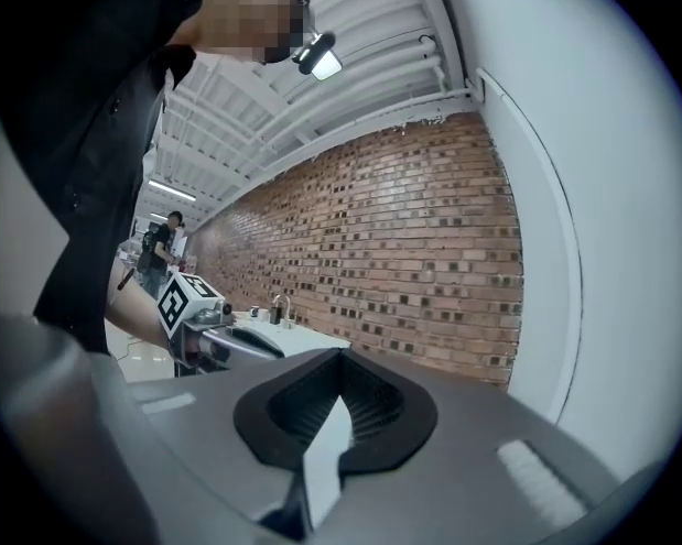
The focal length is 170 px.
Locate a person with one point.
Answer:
(163,249)

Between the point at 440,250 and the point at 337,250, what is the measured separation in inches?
24.59

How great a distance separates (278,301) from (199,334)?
1219mm

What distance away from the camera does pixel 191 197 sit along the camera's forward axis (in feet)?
8.284

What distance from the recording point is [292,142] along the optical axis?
170.8 cm

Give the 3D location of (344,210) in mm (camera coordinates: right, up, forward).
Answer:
(23, 438, 1138)

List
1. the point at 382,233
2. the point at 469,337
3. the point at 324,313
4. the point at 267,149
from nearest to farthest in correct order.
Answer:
the point at 469,337 < the point at 382,233 < the point at 324,313 < the point at 267,149

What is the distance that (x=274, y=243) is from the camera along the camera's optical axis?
5.011ft

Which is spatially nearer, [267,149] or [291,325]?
[291,325]

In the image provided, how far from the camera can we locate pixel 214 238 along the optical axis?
2.811 meters

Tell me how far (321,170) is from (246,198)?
1.560 m

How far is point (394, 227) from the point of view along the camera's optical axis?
3.007 feet

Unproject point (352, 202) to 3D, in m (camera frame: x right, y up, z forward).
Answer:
(0.078, 0.497, 1.118)

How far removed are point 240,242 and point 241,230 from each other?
19.4cm

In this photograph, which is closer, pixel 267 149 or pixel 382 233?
pixel 382 233

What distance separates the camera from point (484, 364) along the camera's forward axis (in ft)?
1.847

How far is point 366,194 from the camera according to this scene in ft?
3.488

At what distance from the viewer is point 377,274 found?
925 millimetres
